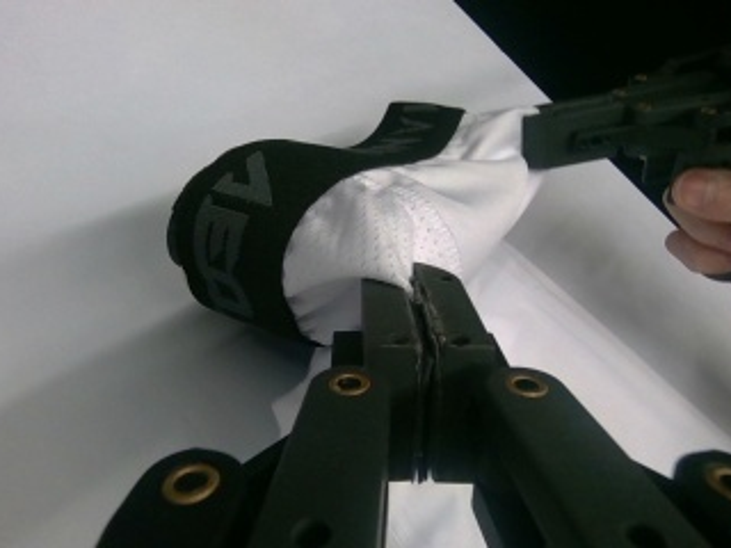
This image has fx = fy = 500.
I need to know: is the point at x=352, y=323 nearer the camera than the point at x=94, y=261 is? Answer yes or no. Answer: Yes.
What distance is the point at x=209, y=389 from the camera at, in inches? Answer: 6.2
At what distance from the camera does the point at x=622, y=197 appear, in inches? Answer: 15.0
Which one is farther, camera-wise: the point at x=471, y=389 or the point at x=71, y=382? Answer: point at x=71, y=382
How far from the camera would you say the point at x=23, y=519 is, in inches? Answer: 4.7
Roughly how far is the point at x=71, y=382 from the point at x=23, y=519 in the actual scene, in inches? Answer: 1.4
